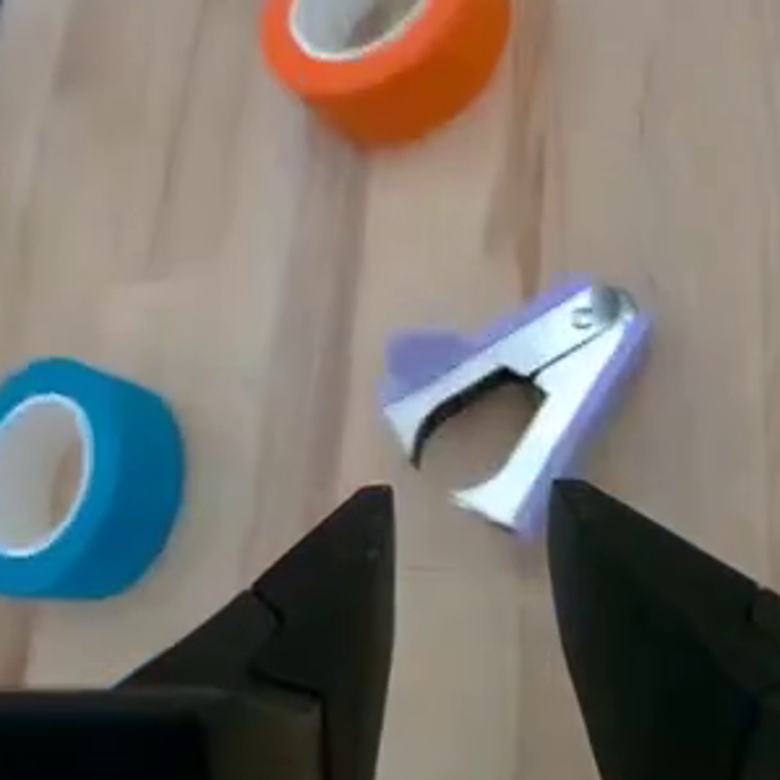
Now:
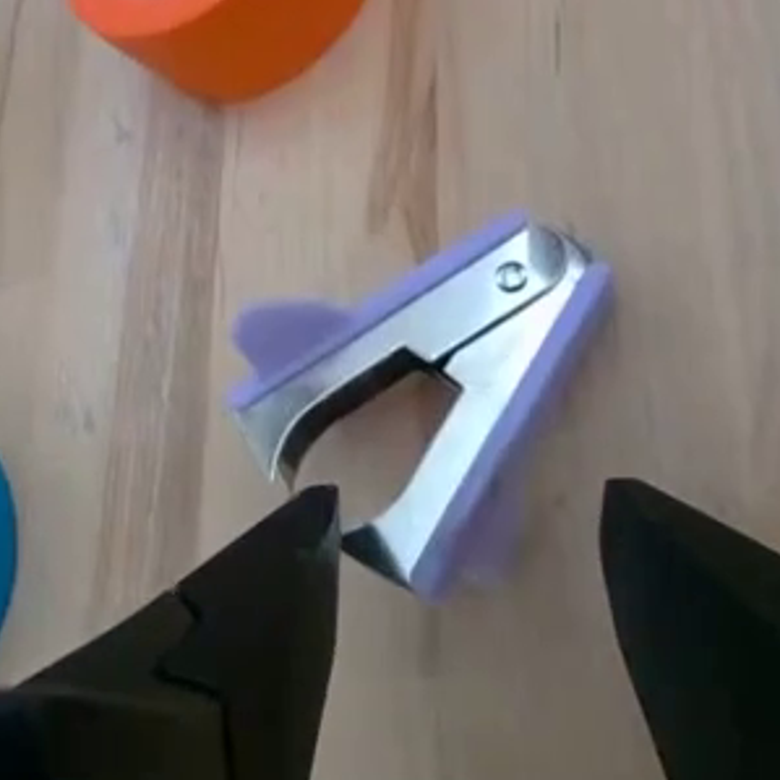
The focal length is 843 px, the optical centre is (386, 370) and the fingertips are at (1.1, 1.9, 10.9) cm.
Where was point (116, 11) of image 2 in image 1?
[305, 74]
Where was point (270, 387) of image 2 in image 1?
[404, 392]
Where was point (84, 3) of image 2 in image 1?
[279, 66]
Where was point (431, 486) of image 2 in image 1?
[525, 462]
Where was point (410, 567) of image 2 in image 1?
[512, 516]
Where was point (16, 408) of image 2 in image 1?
[189, 371]
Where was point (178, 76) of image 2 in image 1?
[345, 127]
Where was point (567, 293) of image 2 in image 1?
[621, 332]
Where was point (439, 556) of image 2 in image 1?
[532, 509]
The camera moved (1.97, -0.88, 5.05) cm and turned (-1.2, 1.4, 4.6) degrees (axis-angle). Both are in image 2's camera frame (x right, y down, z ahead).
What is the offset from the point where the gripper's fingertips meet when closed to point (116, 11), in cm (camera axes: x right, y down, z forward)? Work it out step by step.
Match in image 1: (305, 74)
Lens distortion: small
Without the rotation = (305, 74) rotated by (1.2, -1.4, -4.6) degrees = (259, 61)
Parallax in x = 259 - 116 = 143 px
Pixels from centre = 259 - 386 = -127 px
Depth = (focal length * move right - pixels from centre * move ahead) / parallax = (843 * 1.97 - (-127) * 5.05) / 143 = (1660.71 - (-641.35)) / 143 = 2302.06 / 143 = 16.1 cm
Right of the camera = (x - centre x) * depth / focal length = (116 - 386) * 16.1 / 843 = -5.2 cm
Down from the camera = (y - centre y) * depth / focal length = (11 - 370) * 16.1 / 843 = -6.9 cm
Offset = (right, down, depth) - fingertips = (-5.2, -6.9, 16.1) - (1.1, 1.9, 10.9) = (-6.3, -8.8, 5.2) cm
Between the fingers? no
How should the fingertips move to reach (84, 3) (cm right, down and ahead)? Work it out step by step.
Match in image 1: (279, 66)
Lens distortion: small
Without the rotation = (279, 66) rotated by (1.2, -1.4, -4.6) degrees = (232, 55)
Parallax in x = 232 - 84 = 148 px
Pixels from centre = 232 - 386 = -154 px
Depth = (focal length * move right - pixels from centre * move ahead) / parallax = (843 * 1.97 - (-154) * 5.05) / 148 = (1660.71 - (-777.7)) / 148 = 2438.41 / 148 = 16.5 cm
Right of the camera = (x - centre x) * depth / focal length = (84 - 386) * 16.5 / 843 = -5.9 cm
Down from the camera = (y - centre y) * depth / focal length = (3 - 370) * 16.5 / 843 = -7.2 cm
Offset = (right, down, depth) - fingertips = (-5.9, -7.2, 16.5) - (1.1, 1.9, 10.9) = (-7.0, -9.1, 5.6) cm
Between the fingers? no
